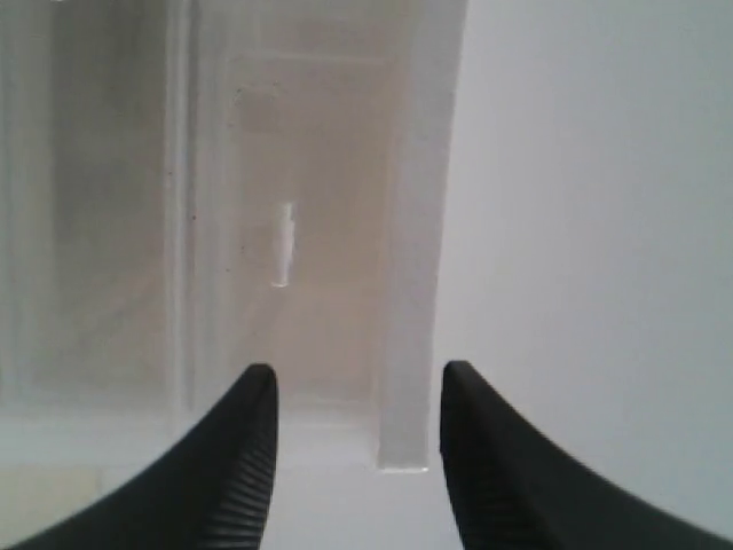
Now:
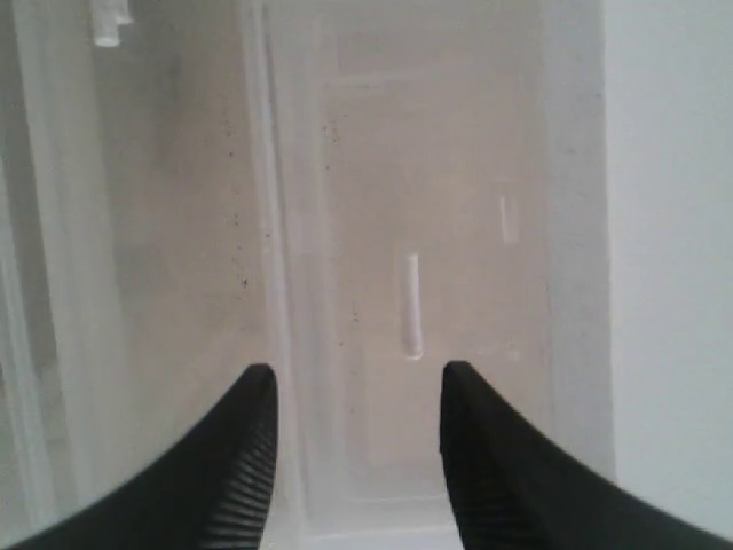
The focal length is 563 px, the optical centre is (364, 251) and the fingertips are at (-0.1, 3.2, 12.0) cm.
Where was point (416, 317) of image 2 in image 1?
[285, 254]
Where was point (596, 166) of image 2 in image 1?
[441, 152]
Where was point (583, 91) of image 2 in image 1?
[439, 88]
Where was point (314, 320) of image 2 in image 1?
[206, 248]
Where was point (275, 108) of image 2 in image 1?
[194, 68]
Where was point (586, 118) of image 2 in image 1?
[438, 111]
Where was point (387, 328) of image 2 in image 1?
[264, 260]
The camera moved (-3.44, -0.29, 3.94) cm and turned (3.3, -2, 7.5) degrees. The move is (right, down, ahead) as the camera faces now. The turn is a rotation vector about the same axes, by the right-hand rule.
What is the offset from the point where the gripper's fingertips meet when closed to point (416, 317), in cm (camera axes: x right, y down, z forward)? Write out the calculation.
Same point in image 1: (285, 254)
Lens distortion: small
Without the rotation = (285, 254) rotated by (-3.3, 2, -7.5) degrees = (308, 295)
Shift in x = 308 − 416 = -108 px
Pixels from centre = 308 − 364 = -56 px
Depth = (focal length × move right − pixels from centre × move ahead) / shift = (563 × (-3.44) − (-56) × 3.94) / (-108) = (-1936.72 − (-220.64)) / (-108) = -1716.08 / (-108) = 15.9 cm
Right of the camera = (x − centre x) × depth / focal length = (416 − 364) × 15.9 / 563 = 1.5 cm
Down from the camera = (y − centre y) × depth / focal length = (317 − 251) × 15.9 / 563 = 1.9 cm
Offset = (right, down, depth) − fingertips = (1.5, 1.9, 15.9) − (-0.1, 3.2, 12.0) = (1.6, -1.3, 3.9) cm
Between the fingers? no
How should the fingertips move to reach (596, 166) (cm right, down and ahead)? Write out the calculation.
Same point in image 1: (441, 152)
Lens distortion: small
Without the rotation = (441, 152) rotated by (-3.3, 2, -7.5) degrees = (449, 174)
Shift in x = 449 − 596 = -147 px
Pixels from centre = 449 − 364 = 85 px
Depth = (focal length × move right − pixels from centre × move ahead) / shift = (563 × (-3.44) − 85 × 3.94) / (-147) = (-1936.72 − 334.9) / (-147) = -2271.62 / (-147) = 15.5 cm
Right of the camera = (x − centre x) × depth / focal length = (596 − 364) × 15.5 / 563 = 6.4 cm
Down from the camera = (y − centre y) × depth / focal length = (166 − 251) × 15.5 / 563 = -2.3 cm
Offset = (right, down, depth) − fingertips = (6.4, -2.3, 15.5) − (-0.1, 3.2, 12.0) = (6.5, -5.5, 3.5) cm
Between the fingers? no
